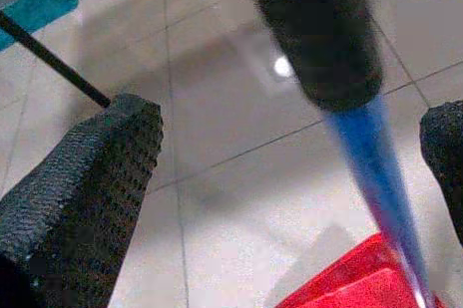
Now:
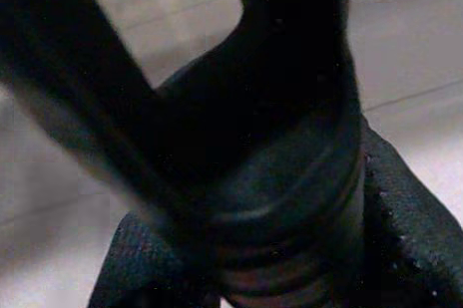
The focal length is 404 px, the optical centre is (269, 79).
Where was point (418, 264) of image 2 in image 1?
on the gripper
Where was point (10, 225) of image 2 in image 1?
hidden
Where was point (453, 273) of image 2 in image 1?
on the gripper
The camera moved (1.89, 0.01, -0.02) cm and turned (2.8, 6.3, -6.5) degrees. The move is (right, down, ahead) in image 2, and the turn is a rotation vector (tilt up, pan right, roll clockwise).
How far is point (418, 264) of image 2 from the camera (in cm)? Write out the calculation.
In image 1: it moves with the camera, so can't triangulate
Estimated depth ~ 5.6 cm
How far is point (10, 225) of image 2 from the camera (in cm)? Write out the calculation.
In image 1: hidden, so can't triangulate
Estimated depth ~ 85.5 cm
